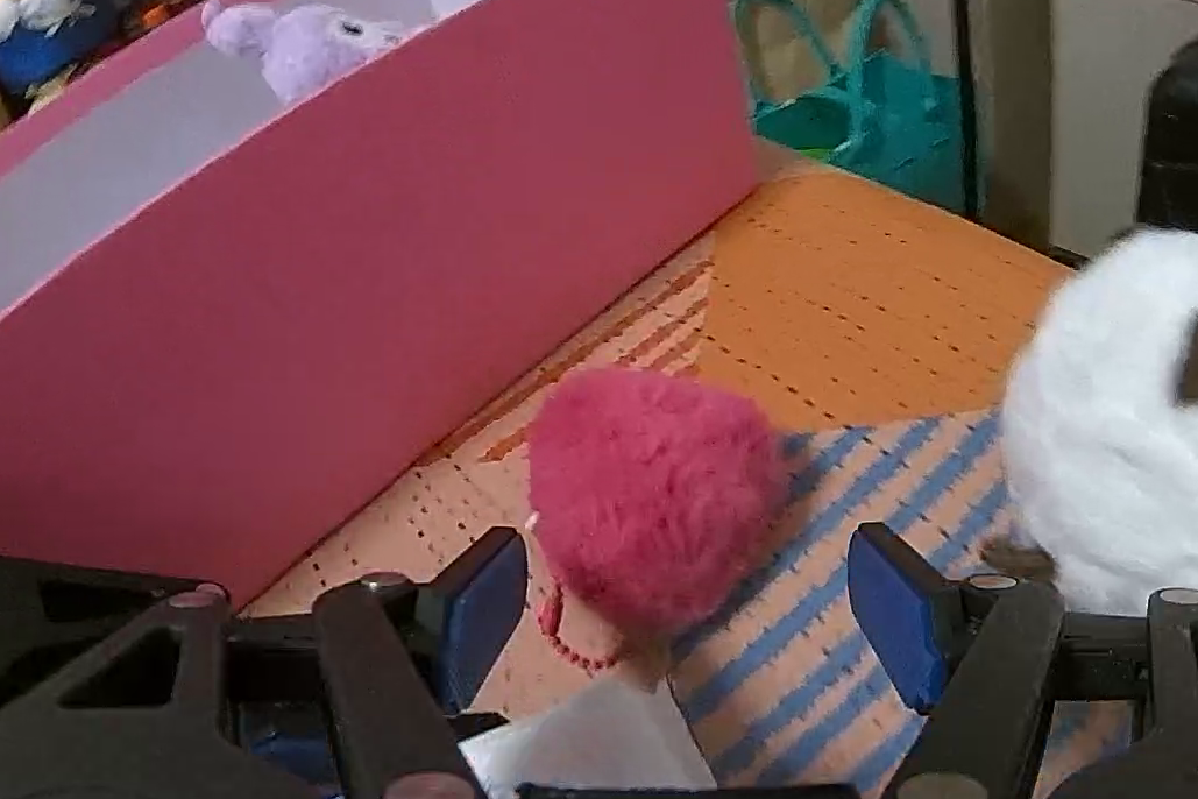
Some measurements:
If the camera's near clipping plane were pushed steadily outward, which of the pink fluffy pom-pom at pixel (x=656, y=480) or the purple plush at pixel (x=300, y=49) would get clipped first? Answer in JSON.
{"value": "the pink fluffy pom-pom"}
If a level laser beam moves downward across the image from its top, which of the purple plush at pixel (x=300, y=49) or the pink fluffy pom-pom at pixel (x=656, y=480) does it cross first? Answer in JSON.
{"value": "the purple plush"}
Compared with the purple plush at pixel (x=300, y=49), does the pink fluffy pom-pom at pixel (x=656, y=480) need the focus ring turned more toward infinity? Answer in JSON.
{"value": "no"}
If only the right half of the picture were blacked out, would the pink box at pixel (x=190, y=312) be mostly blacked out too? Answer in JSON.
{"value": "no"}
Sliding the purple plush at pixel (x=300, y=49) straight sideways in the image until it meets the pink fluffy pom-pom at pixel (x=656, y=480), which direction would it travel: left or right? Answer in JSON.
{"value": "right"}
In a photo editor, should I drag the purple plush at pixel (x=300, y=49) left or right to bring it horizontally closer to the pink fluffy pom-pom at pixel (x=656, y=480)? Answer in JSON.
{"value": "right"}
